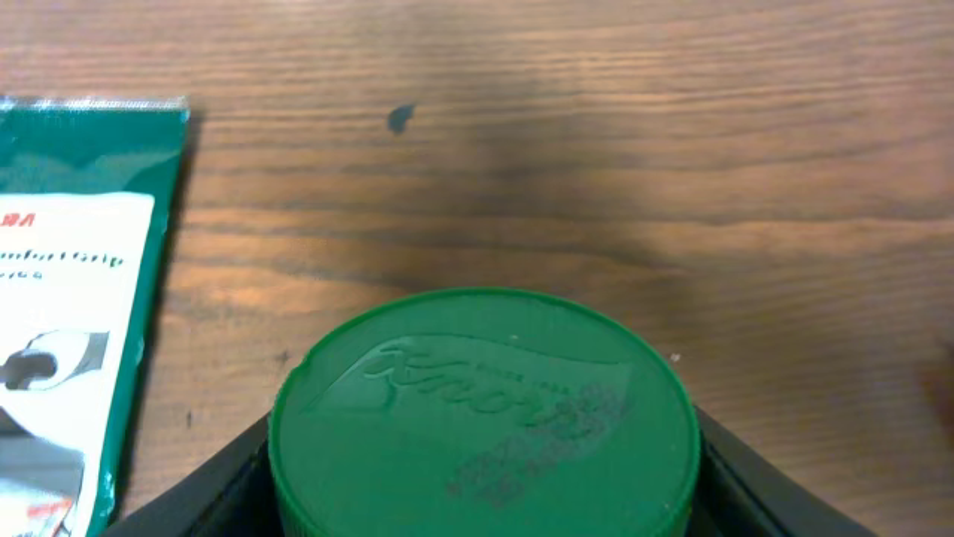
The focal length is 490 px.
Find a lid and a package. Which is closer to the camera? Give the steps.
Lid: pixel (485, 416), depth ≈ 7.2 cm
Package: pixel (91, 149), depth ≈ 19.1 cm
Compare the depths: 7.2 < 19.1
Closer to the camera: lid
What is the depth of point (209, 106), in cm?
21.1
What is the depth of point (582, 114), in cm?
22.0
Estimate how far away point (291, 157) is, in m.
0.205
